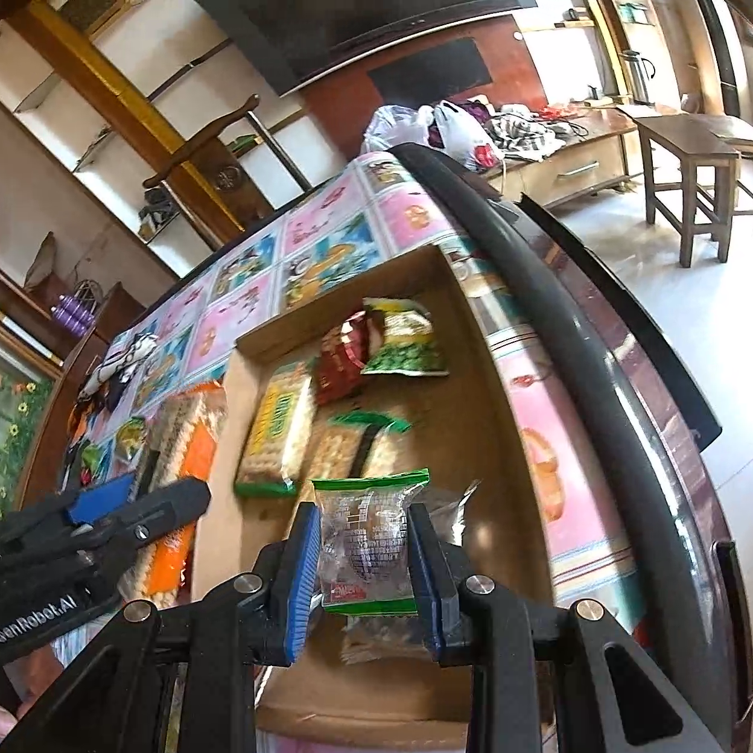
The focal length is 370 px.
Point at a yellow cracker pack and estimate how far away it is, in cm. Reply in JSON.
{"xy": [277, 438], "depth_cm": 25.3}
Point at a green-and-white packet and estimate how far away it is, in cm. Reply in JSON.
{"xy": [406, 344], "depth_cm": 23.5}
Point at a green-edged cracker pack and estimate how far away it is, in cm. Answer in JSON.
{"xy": [349, 444], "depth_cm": 21.6}
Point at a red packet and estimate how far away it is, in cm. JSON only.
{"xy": [340, 356], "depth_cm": 24.9}
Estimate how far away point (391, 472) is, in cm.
21.0
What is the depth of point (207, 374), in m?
0.41
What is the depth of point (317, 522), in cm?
11.2
